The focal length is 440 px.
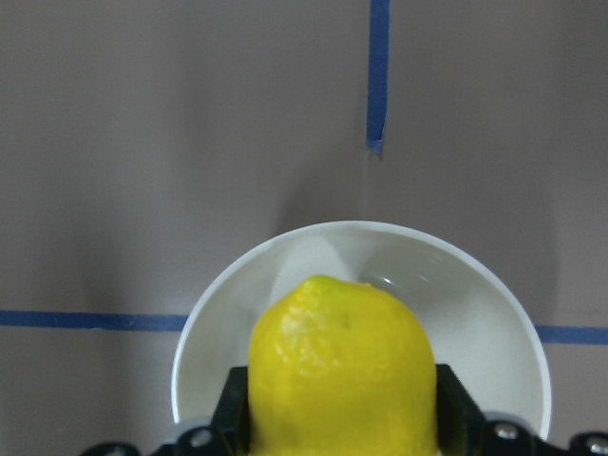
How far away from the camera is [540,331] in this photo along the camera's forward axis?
0.237m

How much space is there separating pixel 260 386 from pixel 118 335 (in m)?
0.165

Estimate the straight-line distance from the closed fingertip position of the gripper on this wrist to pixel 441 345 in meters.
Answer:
0.095

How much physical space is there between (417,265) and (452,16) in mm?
126

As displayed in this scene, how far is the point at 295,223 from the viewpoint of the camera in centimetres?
24.1

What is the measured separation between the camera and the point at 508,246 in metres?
0.232

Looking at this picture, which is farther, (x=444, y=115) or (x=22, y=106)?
(x=22, y=106)

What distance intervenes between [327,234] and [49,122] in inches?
6.98

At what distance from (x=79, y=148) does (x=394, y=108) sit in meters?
0.174

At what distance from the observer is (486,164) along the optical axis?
227mm

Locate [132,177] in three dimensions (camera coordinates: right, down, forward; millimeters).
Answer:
(-97, -28, 246)

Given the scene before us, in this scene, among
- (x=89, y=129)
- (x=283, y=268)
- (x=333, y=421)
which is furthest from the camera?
(x=89, y=129)

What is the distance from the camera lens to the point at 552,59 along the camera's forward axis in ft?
0.709

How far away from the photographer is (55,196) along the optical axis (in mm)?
253

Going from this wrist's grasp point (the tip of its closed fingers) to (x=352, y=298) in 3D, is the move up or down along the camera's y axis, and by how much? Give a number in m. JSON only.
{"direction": "up", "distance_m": 0.036}

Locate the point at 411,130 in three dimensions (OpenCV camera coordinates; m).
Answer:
(0.054, -0.050, 0.228)

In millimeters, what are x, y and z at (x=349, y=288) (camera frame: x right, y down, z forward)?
(14, 19, 141)

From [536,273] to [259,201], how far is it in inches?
5.97

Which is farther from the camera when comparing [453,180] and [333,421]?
[453,180]

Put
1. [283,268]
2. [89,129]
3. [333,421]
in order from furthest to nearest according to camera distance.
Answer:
[89,129] → [283,268] → [333,421]

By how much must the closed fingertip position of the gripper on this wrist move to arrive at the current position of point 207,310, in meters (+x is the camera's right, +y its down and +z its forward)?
(-0.052, -0.024, 0.022)

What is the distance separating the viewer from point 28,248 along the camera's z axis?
0.259m

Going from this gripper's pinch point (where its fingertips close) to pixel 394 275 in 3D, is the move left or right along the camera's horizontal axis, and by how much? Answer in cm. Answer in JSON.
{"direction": "right", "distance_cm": 3.6}

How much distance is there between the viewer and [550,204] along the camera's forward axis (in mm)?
227

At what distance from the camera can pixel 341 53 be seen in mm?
225

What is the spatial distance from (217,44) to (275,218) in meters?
0.096
